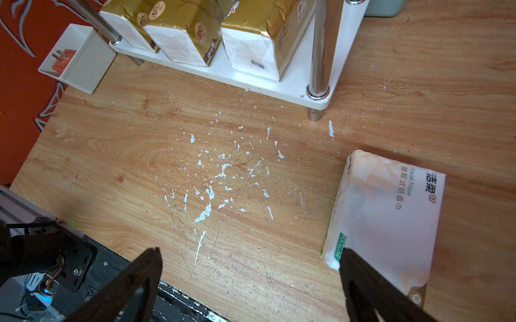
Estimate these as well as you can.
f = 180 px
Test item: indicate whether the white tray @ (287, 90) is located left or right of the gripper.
My answer: right.
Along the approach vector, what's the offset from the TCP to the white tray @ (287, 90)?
Something like 21.2 cm.
